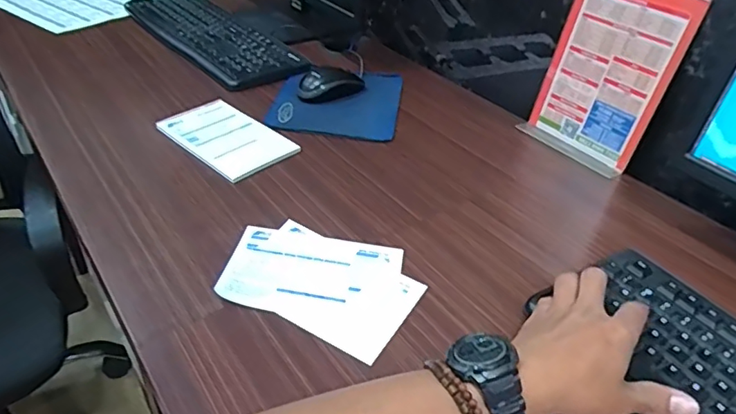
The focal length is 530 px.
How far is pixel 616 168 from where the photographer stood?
2.279 ft

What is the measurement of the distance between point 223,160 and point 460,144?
314 mm

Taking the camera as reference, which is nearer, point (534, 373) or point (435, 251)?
point (534, 373)

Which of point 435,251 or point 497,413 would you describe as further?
point 435,251

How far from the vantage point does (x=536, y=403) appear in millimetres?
329

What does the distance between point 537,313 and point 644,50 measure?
0.391 m

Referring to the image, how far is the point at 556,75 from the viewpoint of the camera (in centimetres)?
73.5

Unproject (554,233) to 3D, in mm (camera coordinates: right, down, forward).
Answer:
(209, 30, 608)

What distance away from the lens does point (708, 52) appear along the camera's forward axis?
23.54 inches

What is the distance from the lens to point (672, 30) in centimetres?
61.8

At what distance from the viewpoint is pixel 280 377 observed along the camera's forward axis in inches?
16.25

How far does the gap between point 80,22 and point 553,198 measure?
904mm

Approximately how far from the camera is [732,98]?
50.5 centimetres

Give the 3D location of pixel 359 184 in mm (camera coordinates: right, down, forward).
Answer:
(-11, -25, 620)

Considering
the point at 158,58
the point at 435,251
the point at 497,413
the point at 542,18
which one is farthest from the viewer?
the point at 158,58

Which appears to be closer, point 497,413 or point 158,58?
point 497,413

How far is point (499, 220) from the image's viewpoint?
61.1 centimetres

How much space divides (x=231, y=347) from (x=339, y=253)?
0.489 feet

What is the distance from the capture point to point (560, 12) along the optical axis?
28.29 inches

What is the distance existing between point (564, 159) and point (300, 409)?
21.27 inches

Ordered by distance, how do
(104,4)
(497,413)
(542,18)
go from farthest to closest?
(104,4), (542,18), (497,413)

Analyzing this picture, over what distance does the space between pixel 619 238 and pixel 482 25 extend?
408 millimetres

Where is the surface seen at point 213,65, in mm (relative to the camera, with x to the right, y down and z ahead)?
(-244, -223, 831)
